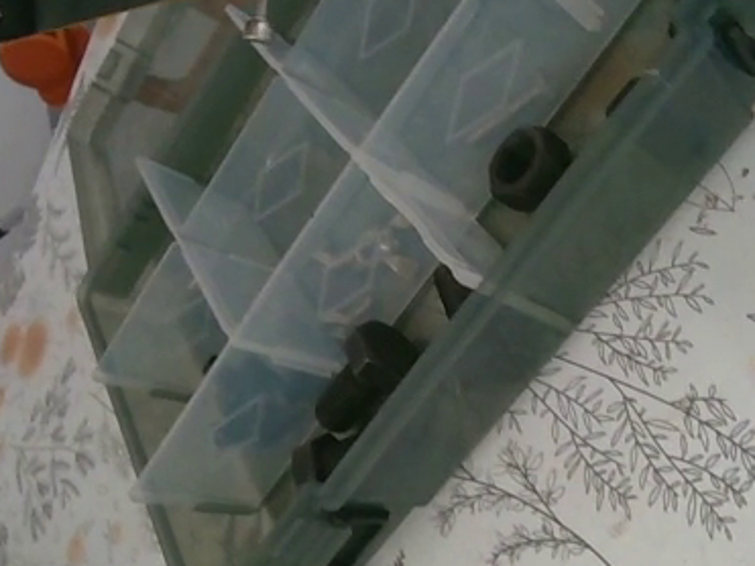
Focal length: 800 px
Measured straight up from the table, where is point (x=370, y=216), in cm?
Roughly 4.2cm.

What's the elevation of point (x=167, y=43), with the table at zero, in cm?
Roughly 0.0cm.

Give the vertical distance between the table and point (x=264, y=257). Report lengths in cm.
Roughly 2.6cm.

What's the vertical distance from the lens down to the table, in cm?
Roughly 20.2cm.

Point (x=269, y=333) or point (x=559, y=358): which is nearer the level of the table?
Point (x=559, y=358).

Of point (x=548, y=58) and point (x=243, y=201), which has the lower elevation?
Point (x=548, y=58).

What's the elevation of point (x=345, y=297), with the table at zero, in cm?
Roughly 3.1cm.

